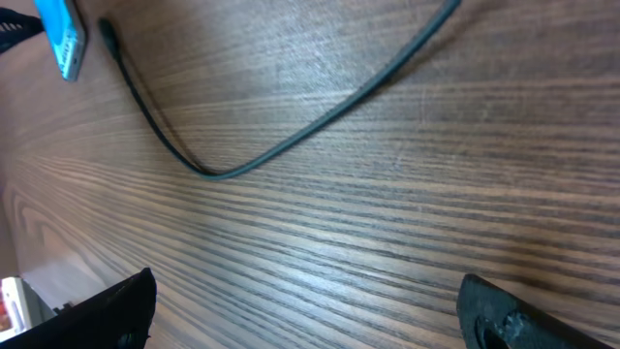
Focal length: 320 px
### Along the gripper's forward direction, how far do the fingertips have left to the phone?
22.1 cm

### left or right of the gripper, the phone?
left

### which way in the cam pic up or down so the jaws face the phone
up

